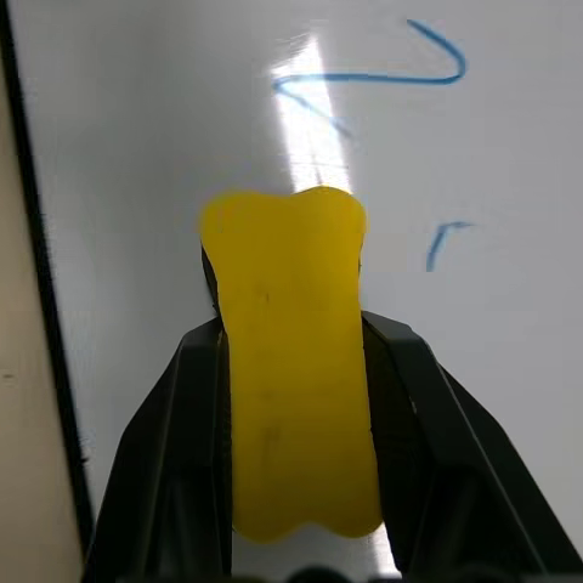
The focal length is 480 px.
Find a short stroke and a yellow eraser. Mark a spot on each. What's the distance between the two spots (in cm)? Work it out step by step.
Short stroke: at (440, 237), depth ≈ 12.4 cm
Yellow eraser: at (288, 363), depth ≈ 8.2 cm
Difference across the image ≈ 5.1 cm
Depth difference = 12.4 - 8.2 = 4.2 cm
Straight-line distance = √(difference across the image² + depth difference²) = √(5.1² + 4.2²) = 6.6 cm
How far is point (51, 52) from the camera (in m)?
0.130
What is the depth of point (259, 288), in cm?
8.7
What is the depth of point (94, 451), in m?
0.120
